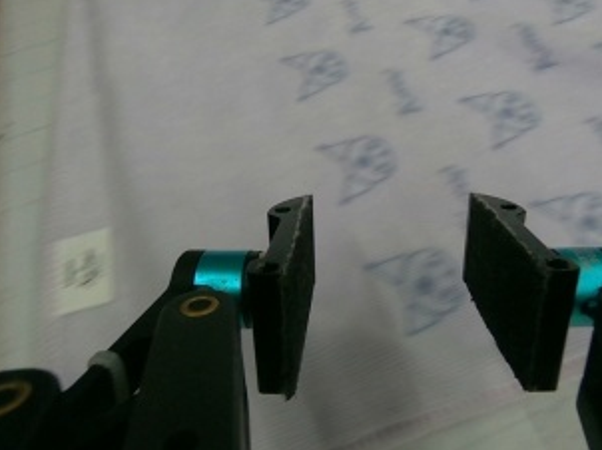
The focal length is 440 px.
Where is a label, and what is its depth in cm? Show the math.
Position in the image: (82, 269)
Edge pixels: (52, 271), (112, 271)
Apparent size = 112 − 52 = 60 px
Actual size ≈ 2.2 cm
Depth = focal length × actual size ÷ apparent size = 440 × 2.2 ÷ 60 = 16.1 cm
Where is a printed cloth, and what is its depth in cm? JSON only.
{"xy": [481, 104], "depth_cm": 18.0}
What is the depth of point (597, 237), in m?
0.149
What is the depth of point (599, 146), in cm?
16.7
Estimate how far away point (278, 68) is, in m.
0.197
